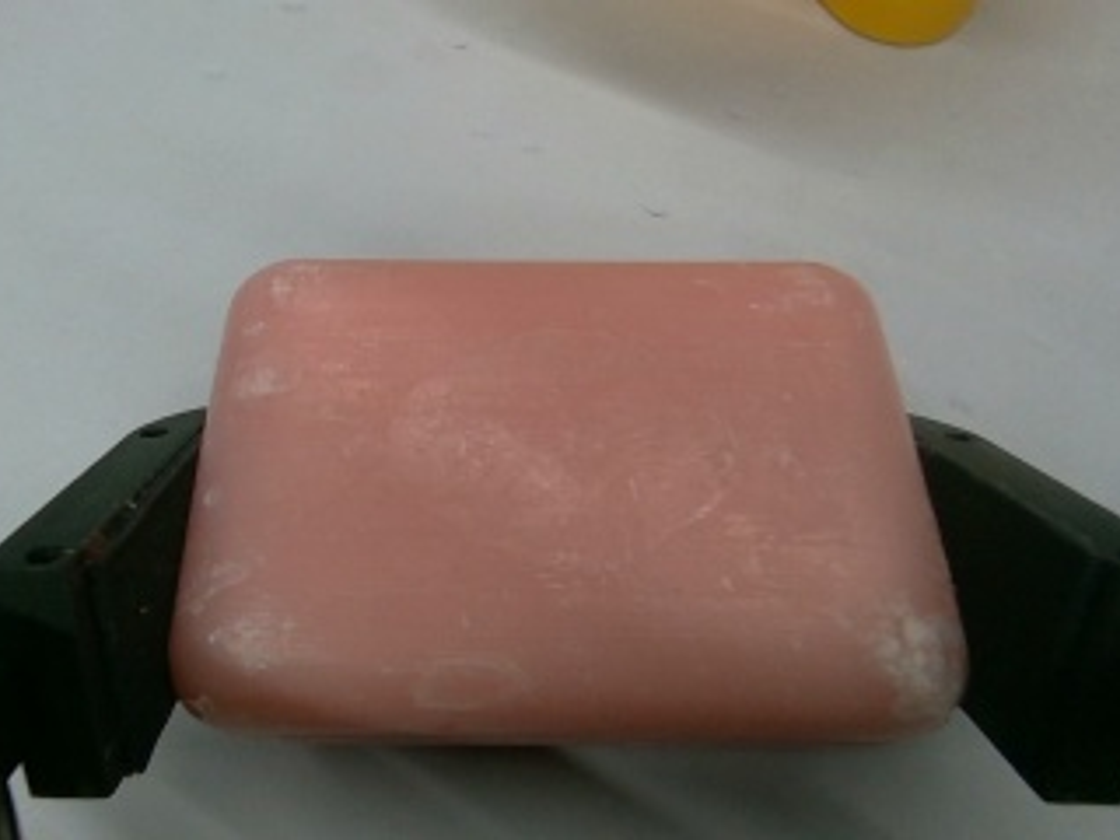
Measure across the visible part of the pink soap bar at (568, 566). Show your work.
Real size ≈ 4.7 cm
Endpoints: (568, 264), (568, 740)
Size in the image = 740 - 264 = 476 px
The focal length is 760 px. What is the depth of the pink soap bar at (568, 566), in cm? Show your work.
Depth = focal length · real size / size in the image = 760 · 4.7 / 476 = 7.5 cm
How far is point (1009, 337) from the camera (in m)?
0.12
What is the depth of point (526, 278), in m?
0.08
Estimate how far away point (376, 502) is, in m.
0.07
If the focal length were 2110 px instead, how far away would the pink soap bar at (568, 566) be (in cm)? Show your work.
Depth = focal length · real size / size in the image = 2110 · 4.7 / 476 = 20.8 cm
